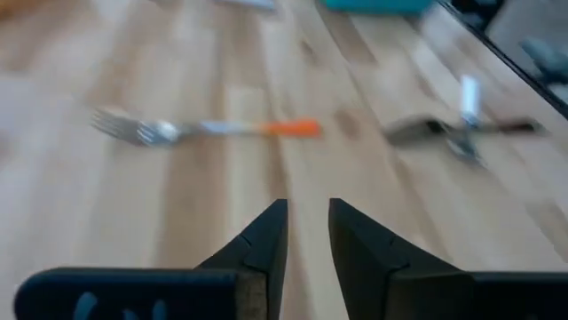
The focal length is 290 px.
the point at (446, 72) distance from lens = 13.4 in.
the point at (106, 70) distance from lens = 10.7 in.
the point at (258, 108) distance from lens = 10.2 in.
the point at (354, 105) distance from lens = 11.0 in.
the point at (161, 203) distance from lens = 7.4 in.
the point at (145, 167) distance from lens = 8.0 in.
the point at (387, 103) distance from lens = 11.3 in.
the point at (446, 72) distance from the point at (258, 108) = 9.4 in.
